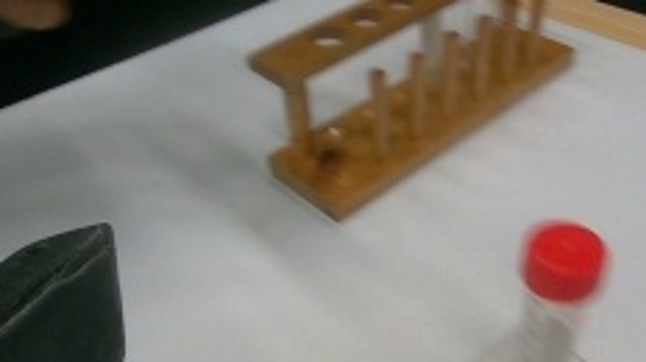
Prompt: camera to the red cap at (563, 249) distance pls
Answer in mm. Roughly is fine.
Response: 153 mm.

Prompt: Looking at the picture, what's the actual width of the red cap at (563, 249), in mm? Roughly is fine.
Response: 19 mm.

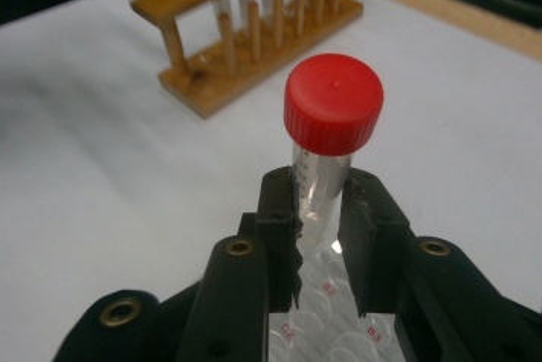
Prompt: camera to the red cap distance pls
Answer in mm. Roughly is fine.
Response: 56 mm.

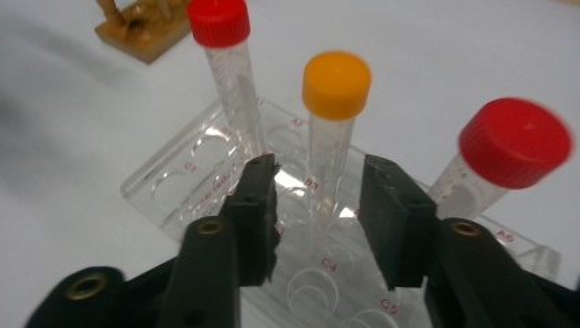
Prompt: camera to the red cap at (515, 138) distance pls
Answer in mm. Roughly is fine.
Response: 67 mm.

